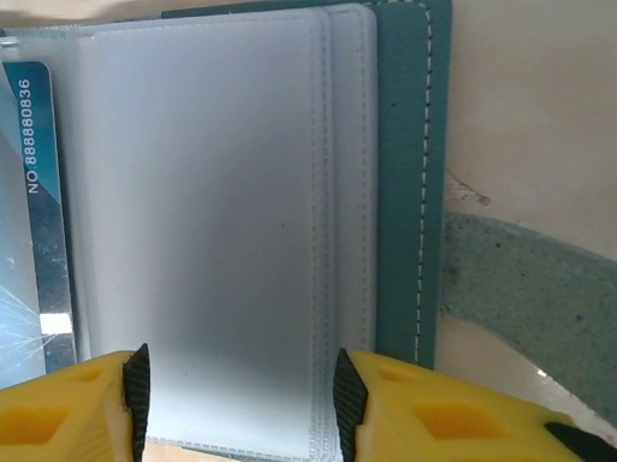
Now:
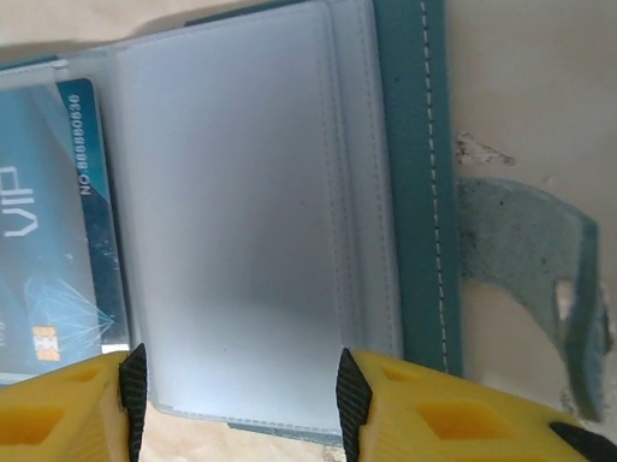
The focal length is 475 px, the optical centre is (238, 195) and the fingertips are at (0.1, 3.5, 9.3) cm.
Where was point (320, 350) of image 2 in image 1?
[289, 379]
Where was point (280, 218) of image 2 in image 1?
[256, 240]
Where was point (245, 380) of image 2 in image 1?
[206, 404]
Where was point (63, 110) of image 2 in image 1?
[10, 95]
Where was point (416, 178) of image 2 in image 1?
[404, 211]
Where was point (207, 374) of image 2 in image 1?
[165, 396]
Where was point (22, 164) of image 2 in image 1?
out of view
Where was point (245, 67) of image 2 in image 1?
[228, 73]
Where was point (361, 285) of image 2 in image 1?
[338, 316]
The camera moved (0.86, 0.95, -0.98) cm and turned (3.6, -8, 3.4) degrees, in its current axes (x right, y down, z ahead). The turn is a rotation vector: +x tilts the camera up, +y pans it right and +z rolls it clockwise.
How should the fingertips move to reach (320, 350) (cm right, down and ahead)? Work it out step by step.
Same point in image 1: (289, 379)
Lens distortion: small
Corrected for the turn = (289, 379) rotated by (-3.6, 8, -3.4) degrees = (372, 414)
Shift in y = 414 − 350 = 64 px
Pixels from centre = 414 − 195 = 219 px
Depth = (focal length × move down − pixels from centre × move ahead) / shift = (475 × 0.95 − 219 × (-0.98)) / 64 = (451.25 − (-214.62)) / 64 = 665.87 / 64 = 10.4 cm
Right of the camera = (x − centre x) × depth / focal length = (320 − 238) × 10.4 / 475 = 1.8 cm
Down from the camera = (y − centre y) × depth / focal length = (350 − 195) × 10.4 / 475 = 3.4 cm
Offset = (right, down, depth) − fingertips = (1.8, 3.4, 10.4) − (0.1, 3.5, 9.3) = (1.7, -0.1, 1.1) cm
Between the fingers? maybe
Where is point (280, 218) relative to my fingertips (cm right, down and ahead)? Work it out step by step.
Same point in image 1: (256, 240)
Lens distortion: small
Corrected for the turn = (256, 240) rotated by (-3.6, 8, -3.4) degrees = (327, 268)
Shift in y = 268 − 218 = 50 px
Pixels from centre = 268 − 195 = 73 px
Depth = (focal length × move down − pixels from centre × move ahead) / shift = (475 × 0.95 − 73 × (-0.98)) / 50 = (451.25 − (-71.54)) / 50 = 522.79 / 50 = 10.5 cm
Right of the camera = (x − centre x) × depth / focal length = (280 − 238) × 10.5 / 475 = 0.9 cm
Down from the camera = (y − centre y) × depth / focal length = (218 − 195) × 10.5 / 475 = 0.5 cm
Offset = (right, down, depth) − fingertips = (0.9, 0.5, 10.5) − (0.1, 3.5, 9.3) = (0.8, -3.0, 1.2) cm
Between the fingers? no
